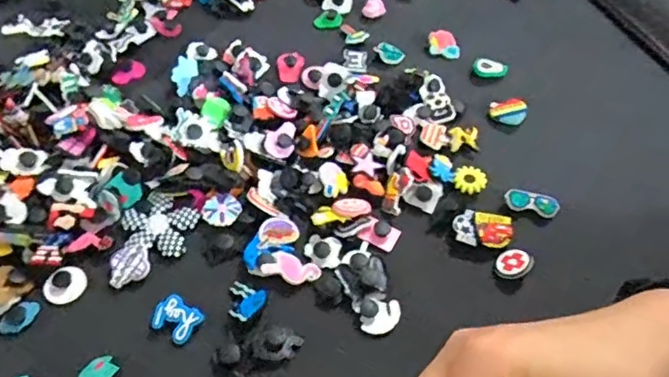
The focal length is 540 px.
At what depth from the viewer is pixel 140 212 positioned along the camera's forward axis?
374mm

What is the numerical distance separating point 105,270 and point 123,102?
0.15 meters

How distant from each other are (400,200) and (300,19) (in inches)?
9.01

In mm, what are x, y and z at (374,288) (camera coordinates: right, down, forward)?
(25, 63, 344)

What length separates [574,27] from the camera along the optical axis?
541 mm

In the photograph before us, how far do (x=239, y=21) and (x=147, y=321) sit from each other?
303 mm

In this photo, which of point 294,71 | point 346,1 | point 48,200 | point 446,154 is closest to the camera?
point 48,200

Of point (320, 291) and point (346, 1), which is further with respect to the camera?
point (346, 1)

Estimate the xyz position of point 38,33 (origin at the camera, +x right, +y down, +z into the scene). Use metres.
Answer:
(-0.266, -0.139, 0.489)

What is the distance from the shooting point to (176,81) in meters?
0.45

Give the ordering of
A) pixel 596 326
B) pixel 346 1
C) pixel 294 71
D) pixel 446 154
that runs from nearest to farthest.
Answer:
pixel 596 326 < pixel 446 154 < pixel 294 71 < pixel 346 1

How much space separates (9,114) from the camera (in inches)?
16.09

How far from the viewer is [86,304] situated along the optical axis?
34.1 cm

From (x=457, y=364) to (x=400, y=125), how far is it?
24.6 centimetres

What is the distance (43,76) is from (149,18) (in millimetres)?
112

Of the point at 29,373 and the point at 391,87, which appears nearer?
the point at 29,373

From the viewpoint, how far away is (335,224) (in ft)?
1.21

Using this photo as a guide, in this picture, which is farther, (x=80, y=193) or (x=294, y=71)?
(x=294, y=71)

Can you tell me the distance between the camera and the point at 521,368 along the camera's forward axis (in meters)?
0.20

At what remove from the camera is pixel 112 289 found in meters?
0.34

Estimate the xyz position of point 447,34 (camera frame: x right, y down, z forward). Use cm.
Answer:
(10.4, -14.0, 49.7)

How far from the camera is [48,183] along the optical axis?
0.37 m

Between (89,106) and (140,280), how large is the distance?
0.475 feet
